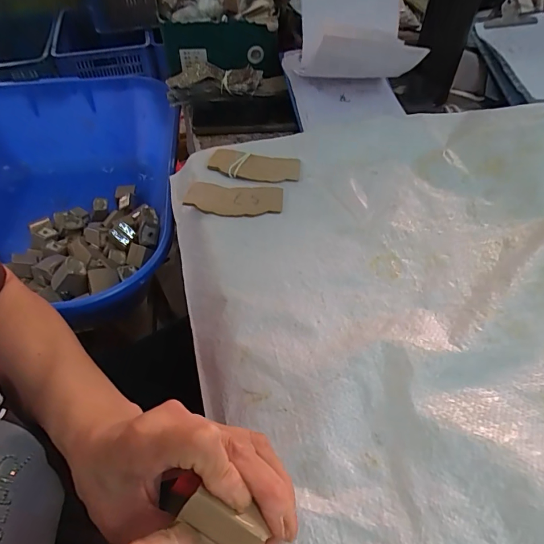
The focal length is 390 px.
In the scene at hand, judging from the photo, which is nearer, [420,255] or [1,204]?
[420,255]

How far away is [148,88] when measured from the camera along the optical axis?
2.717 feet

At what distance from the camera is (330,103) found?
0.560 meters

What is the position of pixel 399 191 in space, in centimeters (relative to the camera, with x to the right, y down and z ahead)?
(14.8, -9.4, 46.1)

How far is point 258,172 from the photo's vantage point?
47.8 cm

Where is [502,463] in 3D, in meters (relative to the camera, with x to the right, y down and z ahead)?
(0.153, 0.127, 0.262)

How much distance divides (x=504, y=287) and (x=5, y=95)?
987mm

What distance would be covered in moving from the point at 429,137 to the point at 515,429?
373 mm

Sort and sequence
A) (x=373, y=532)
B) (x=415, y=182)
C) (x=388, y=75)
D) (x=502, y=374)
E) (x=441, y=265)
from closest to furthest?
1. (x=373, y=532)
2. (x=502, y=374)
3. (x=441, y=265)
4. (x=415, y=182)
5. (x=388, y=75)

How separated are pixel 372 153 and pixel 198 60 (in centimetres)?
29.7

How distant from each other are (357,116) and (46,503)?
1.761 feet

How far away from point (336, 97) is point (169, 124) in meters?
0.433

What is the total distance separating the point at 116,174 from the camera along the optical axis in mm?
907

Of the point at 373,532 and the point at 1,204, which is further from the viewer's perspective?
the point at 1,204

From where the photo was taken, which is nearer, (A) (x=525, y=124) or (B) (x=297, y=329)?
(B) (x=297, y=329)

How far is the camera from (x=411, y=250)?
0.409 meters

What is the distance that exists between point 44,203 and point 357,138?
723 millimetres

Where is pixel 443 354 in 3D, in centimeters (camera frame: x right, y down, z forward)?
(13.4, 6.5, 30.8)

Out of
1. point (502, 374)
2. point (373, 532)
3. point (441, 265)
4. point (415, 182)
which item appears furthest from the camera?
point (415, 182)

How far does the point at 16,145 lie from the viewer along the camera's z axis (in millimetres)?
865

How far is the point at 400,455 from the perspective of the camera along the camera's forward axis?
0.275 m

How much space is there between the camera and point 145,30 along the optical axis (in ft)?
5.343

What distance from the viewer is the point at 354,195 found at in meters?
0.451
